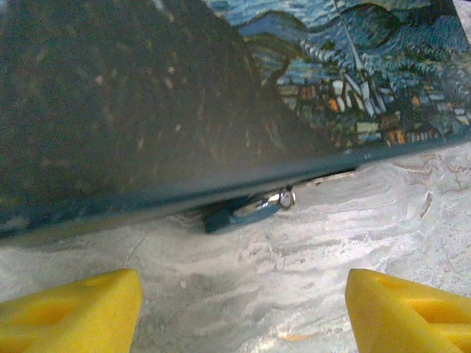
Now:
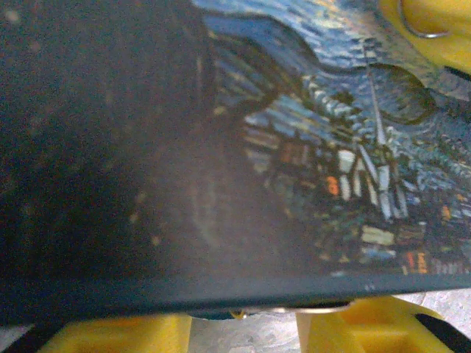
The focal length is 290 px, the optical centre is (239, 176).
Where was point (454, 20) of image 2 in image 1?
out of view
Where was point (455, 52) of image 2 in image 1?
out of view
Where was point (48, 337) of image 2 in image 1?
on the gripper
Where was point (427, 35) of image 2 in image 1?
out of view
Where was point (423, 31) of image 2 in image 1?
out of view
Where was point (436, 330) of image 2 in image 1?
on the gripper
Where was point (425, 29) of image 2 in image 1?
out of view
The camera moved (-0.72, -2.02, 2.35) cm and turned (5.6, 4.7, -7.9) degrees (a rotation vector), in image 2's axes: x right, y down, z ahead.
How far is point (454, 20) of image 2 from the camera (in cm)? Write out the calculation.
In image 1: out of view, so can't triangulate
Estimated depth ≈ 5.0 cm
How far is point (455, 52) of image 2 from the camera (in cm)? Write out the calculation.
In image 1: out of view, so can't triangulate
Estimated depth ≈ 5.8 cm
